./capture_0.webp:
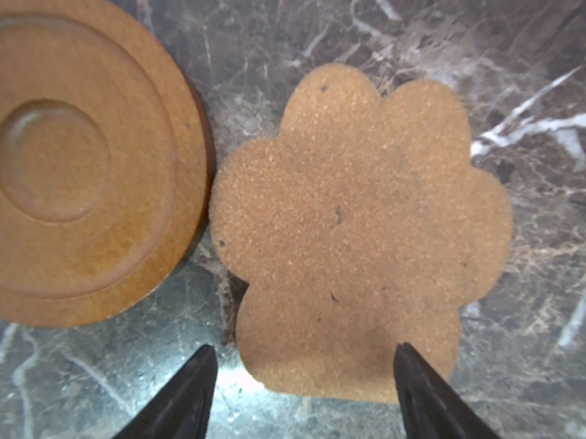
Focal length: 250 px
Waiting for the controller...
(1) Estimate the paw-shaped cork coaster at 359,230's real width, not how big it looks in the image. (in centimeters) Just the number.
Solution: 11.4
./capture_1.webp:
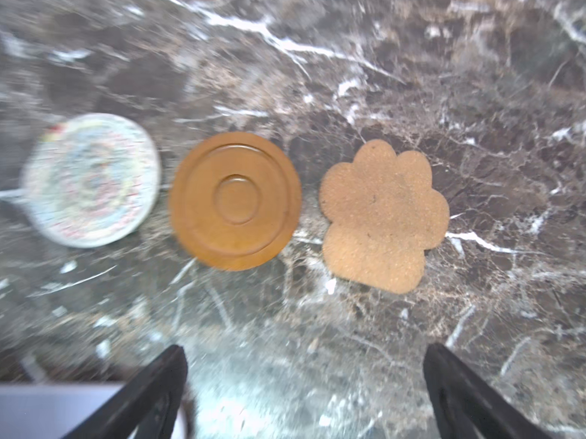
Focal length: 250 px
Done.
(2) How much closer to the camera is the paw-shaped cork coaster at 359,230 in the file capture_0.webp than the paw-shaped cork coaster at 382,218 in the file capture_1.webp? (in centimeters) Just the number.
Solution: 12.8
